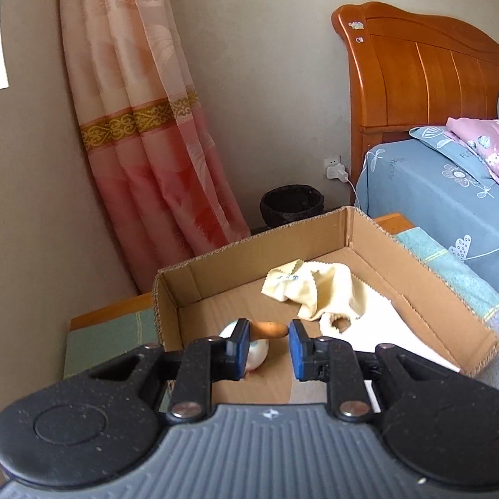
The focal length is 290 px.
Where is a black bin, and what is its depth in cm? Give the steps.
Location: (293, 202)
Edge pixels: (260, 212), (322, 194)
Span in pixels = √((322 − 260)² + (212 − 194)²) = 65 px
True span ≈ 26.3 cm
Depth = focal length × true span ÷ span in pixels = 290 × 26.3 ÷ 65 = 117.3 cm
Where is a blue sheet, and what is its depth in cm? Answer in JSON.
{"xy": [427, 191], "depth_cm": 77.2}
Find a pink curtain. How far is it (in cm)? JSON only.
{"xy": [151, 152], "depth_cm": 60.9}
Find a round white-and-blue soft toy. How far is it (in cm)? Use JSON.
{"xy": [256, 356], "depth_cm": 23.2}
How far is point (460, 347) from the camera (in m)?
0.216
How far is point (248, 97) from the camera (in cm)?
97.0
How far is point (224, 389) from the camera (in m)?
0.241
